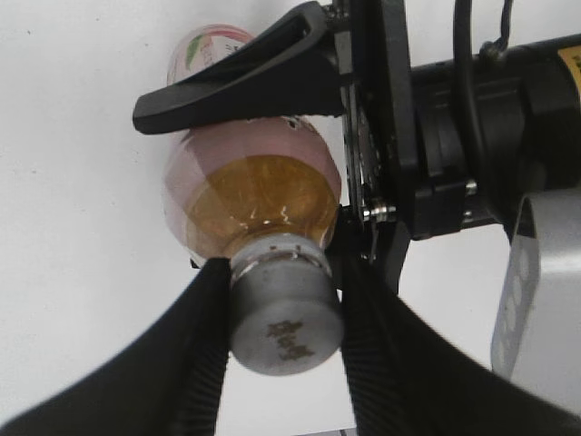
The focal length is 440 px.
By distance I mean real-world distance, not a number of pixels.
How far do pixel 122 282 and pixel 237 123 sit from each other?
0.245m

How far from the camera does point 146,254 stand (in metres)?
0.337

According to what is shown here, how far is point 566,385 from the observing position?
0.407 ft

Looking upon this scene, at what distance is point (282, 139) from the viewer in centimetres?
14.2

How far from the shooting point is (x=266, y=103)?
0.141 metres

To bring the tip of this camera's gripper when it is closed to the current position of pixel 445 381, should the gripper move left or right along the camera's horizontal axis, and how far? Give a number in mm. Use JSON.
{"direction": "right", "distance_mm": 24}

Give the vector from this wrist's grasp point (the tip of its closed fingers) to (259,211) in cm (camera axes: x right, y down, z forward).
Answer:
(-0.9, -2.3, 0.9)

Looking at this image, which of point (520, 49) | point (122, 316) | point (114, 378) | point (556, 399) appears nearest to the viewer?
point (114, 378)

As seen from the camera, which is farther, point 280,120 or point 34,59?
point 34,59

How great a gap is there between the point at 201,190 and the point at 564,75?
0.405 ft

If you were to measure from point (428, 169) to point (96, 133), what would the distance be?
223 millimetres

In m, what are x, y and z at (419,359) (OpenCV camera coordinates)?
(0.021, 0.026, 0.074)

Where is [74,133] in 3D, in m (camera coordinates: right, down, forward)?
(-0.136, -0.042, 0.281)

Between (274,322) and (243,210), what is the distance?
38 mm

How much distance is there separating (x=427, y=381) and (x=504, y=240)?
408mm

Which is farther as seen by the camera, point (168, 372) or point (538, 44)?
point (538, 44)

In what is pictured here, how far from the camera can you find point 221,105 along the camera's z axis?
0.142 metres

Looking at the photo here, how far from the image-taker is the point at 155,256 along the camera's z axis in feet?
1.114

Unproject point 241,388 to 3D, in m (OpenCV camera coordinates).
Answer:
(-0.050, 0.182, 0.437)

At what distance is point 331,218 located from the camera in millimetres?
150

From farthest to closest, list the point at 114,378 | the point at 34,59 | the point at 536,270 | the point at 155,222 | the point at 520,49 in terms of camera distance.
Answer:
1. the point at 155,222
2. the point at 34,59
3. the point at 520,49
4. the point at 536,270
5. the point at 114,378

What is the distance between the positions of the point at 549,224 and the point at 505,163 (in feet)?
0.154

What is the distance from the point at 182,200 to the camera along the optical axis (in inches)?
5.55

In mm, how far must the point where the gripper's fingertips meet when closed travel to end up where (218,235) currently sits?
28

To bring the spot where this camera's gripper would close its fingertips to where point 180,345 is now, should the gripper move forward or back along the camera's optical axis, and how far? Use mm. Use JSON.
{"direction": "back", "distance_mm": 42}

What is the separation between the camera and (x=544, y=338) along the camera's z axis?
0.370 ft

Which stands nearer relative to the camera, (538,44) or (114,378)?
(114,378)
